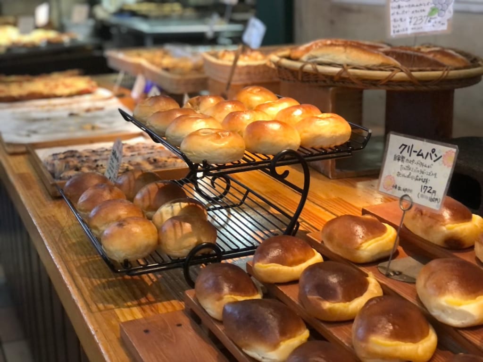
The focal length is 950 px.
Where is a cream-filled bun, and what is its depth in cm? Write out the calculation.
Location: (264, 328)
Endpoints: (222, 315), (304, 341)
Apparent size = √((304 - 222)² + (341 - 315)²) = 86 px
Real size ≈ 10.0 cm
Depth = focal length · real size / apparent size = 950 · 10.0 / 86 = 110.5 cm
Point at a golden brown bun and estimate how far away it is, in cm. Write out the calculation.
Location: (335, 290)
Endpoints: (298, 290), (381, 291)
Apparent size = √((381 - 298)² + (291 - 290)²) = 83 px
Real size ≈ 10.0 cm
Depth = focal length · real size / apparent size = 950 · 10.0 / 83 = 114.5 cm
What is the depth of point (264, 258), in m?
1.237
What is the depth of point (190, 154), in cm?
129.3
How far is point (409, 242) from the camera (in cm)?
134.3
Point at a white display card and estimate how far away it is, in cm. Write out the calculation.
Location: (417, 169)
Endpoints: (384, 159), (450, 178)
Apparent size = √((450 - 384)² + (178 - 159)²) = 69 px
Real size ≈ 8.9 cm
Depth = focal length · real size / apparent size = 950 · 8.9 / 69 = 122.5 cm
